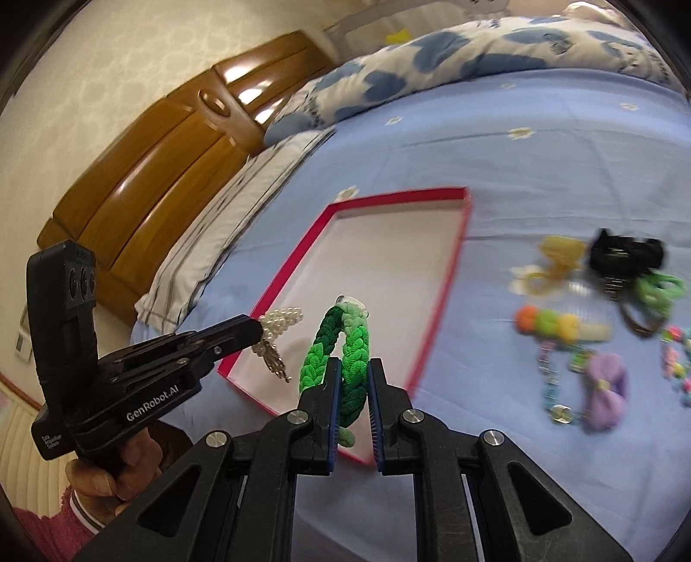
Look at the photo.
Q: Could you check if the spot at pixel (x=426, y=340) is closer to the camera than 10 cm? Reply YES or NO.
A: NO
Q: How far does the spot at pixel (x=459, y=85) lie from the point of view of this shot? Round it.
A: Estimated at 55 cm.
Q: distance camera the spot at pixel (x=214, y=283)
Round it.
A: Roughly 51 cm from the viewpoint.
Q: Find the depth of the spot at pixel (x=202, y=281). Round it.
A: Approximately 52 cm.
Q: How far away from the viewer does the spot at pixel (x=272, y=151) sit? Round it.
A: I'd estimate 77 cm.
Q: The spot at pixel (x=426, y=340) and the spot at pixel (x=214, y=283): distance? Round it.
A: Close to 47 cm.
